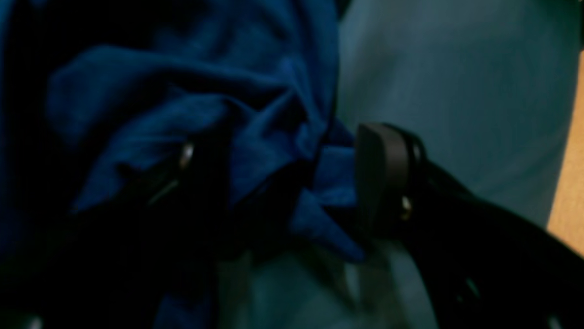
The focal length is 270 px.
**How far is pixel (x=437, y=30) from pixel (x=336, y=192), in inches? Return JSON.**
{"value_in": 3.8}

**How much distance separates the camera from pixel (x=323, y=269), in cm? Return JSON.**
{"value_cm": 12.6}

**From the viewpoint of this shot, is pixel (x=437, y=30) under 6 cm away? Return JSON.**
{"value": false}

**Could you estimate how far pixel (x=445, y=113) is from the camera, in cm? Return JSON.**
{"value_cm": 12.9}

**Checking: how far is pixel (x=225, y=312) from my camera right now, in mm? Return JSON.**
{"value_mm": 125}

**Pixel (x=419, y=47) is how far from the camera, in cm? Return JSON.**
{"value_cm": 12.9}

